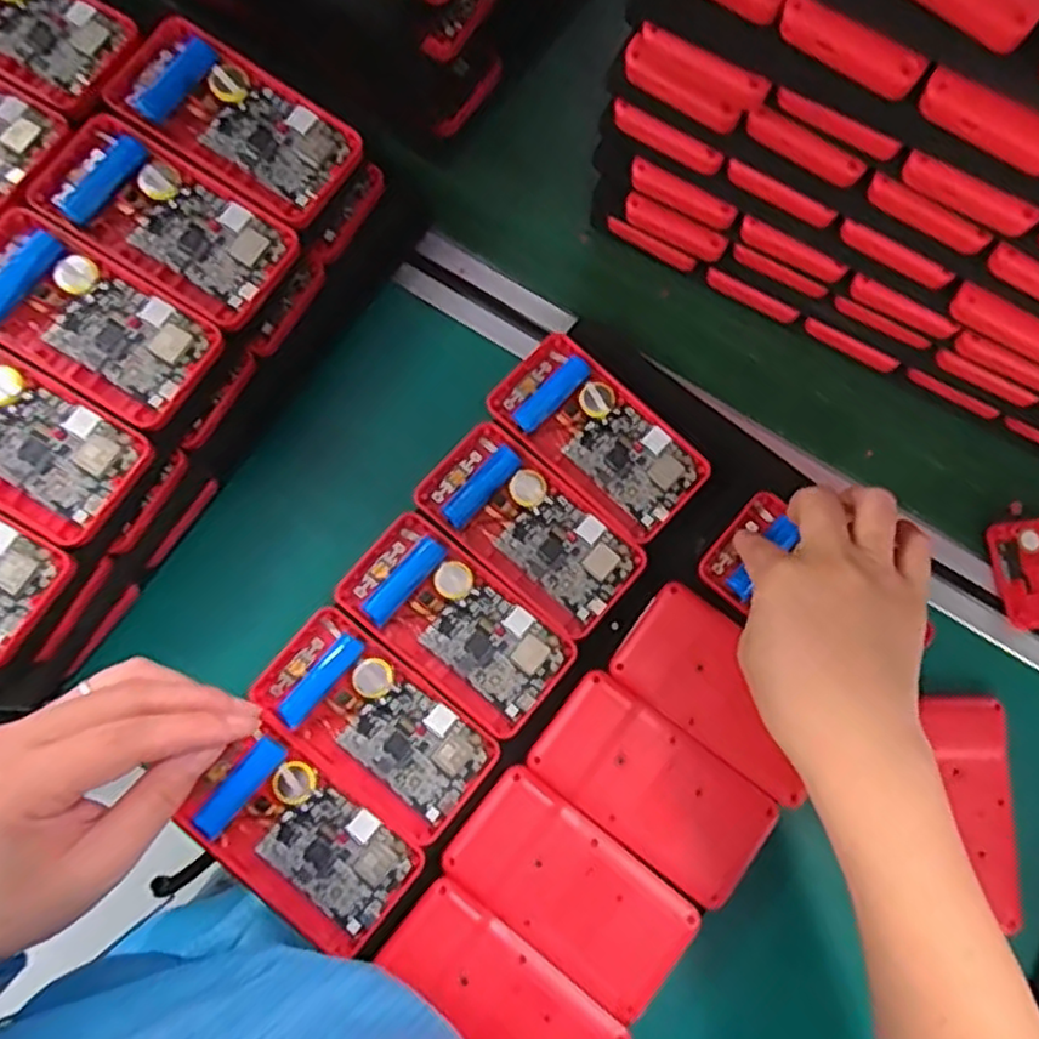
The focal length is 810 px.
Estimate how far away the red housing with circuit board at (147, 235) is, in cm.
40.9
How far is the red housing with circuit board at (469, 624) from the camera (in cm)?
42.4
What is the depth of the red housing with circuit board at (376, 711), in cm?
41.1
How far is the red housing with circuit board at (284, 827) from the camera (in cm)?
39.6
